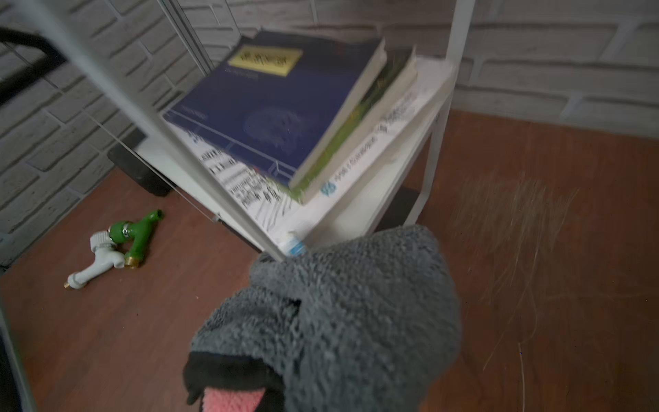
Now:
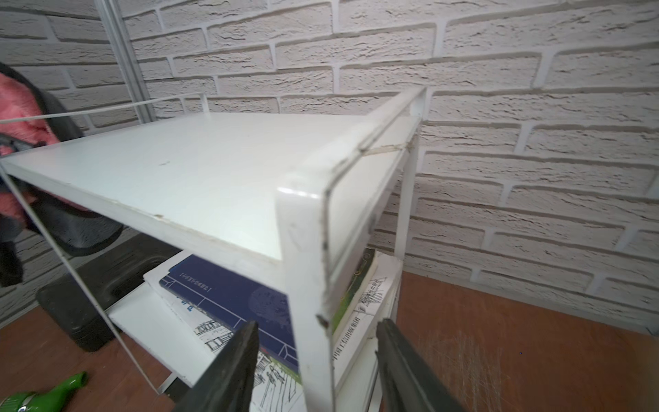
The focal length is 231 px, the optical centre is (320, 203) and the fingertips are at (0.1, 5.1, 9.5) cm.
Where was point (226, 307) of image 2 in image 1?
[219, 131]
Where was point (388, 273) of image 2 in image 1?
[430, 83]
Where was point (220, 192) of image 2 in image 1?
out of view
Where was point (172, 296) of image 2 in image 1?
[179, 130]
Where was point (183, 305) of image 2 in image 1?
[190, 137]
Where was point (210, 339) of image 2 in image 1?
[213, 165]
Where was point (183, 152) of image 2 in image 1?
out of view
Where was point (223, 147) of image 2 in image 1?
out of view
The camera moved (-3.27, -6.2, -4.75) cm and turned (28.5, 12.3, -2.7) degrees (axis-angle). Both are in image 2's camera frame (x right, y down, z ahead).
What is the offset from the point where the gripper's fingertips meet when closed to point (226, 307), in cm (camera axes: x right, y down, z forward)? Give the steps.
Same point in image 1: (219, 131)
Lens distortion: small, but non-square pixels can throw off triangulation
Depth: about 23.2 cm
Right of the camera: about -9.5 cm
Down from the camera: about 9.7 cm
Offset = (right, down, depth) - fingertips = (-9.5, 9.7, 23.2) - (0.1, 5.1, 9.5) = (-9.6, 4.6, 13.7) cm
If I closed now, would that point be between the fingertips? no
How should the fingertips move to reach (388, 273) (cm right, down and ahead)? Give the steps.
Same point in image 1: (430, 83)
Lens distortion: small, but non-square pixels can throw off triangulation
Depth: about 26.6 cm
Right of the camera: about 7.8 cm
Down from the camera: about 7.5 cm
Offset = (right, down, depth) - fingertips = (7.8, 7.5, 26.6) - (0.1, 5.1, 9.5) = (7.7, 2.4, 17.1) cm
If I closed now, would that point be between the fingertips? no
